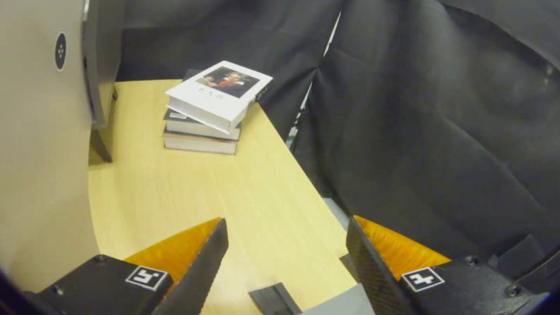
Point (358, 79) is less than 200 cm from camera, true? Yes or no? Yes
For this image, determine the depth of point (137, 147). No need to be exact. 44 cm
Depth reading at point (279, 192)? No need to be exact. 46 cm
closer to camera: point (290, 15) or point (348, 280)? Point (348, 280)
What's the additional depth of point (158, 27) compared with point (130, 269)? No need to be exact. 46 cm
